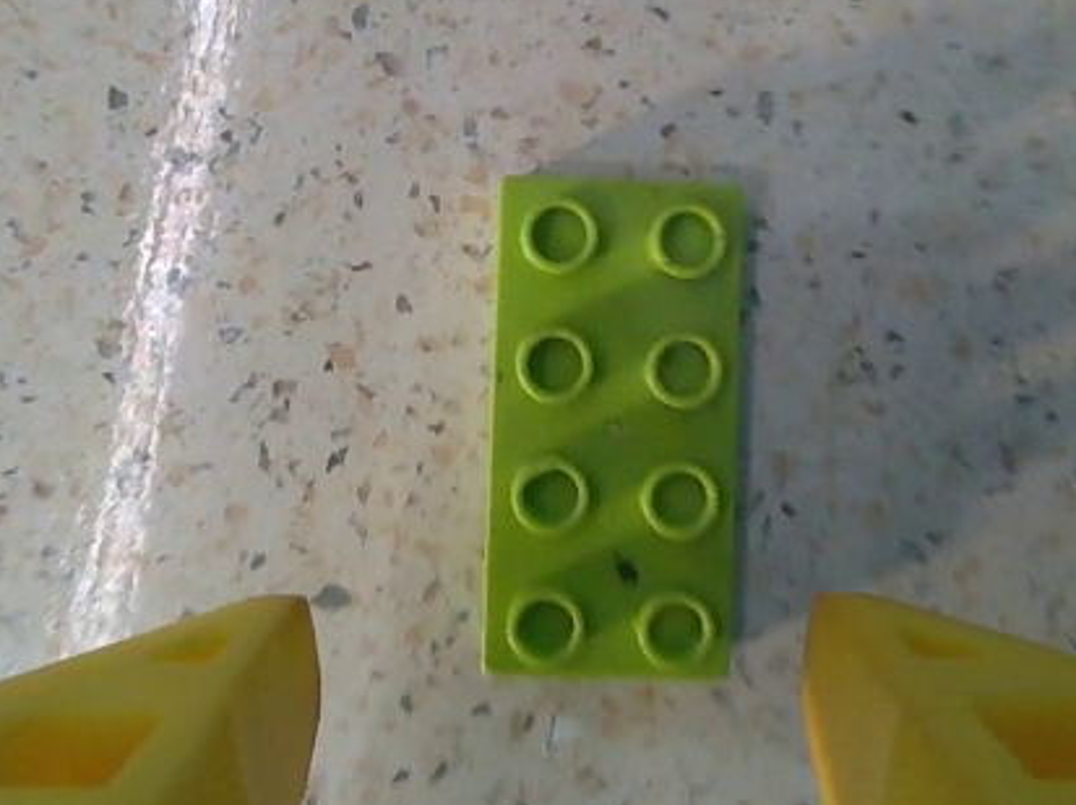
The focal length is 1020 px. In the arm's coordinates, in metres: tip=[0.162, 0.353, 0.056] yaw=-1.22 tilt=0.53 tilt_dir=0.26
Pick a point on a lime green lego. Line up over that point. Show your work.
Lime green lego: at (618, 337)
Spot straight below the gripper: (543, 565)
Offset right in the picture: about 0.010 m
Offset up in the picture: about 0.028 m
Picture right, in the arm's axes = (cos(yaw), sin(yaw)) = (cos(-1.22), sin(-1.22)) = (0.344, -0.939)
Picture up, in the arm's axes = (-sin(yaw), cos(yaw)) = (0.939, 0.344)
Move = offset right * picture right + offset up * picture up = 0.010 * (0.344, -0.939) + 0.028 * (0.939, 0.344) = (0.030, 0.000) m
Goal = tip + move = (0.162, 0.353) + (0.030, 0.000) = (0.192, 0.353) m
Distance to move = sqrt(0.030^2 + 0.000^2) = 0.030 m
Lined up already (within 0.02 m)? 0.030 >= 0.02, so no
